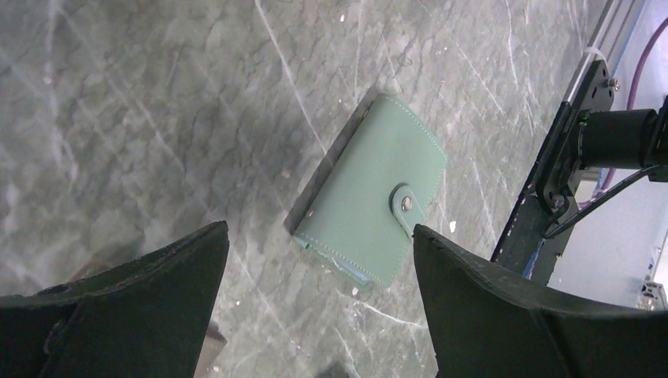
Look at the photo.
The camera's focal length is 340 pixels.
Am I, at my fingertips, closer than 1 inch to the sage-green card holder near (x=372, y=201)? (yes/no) no
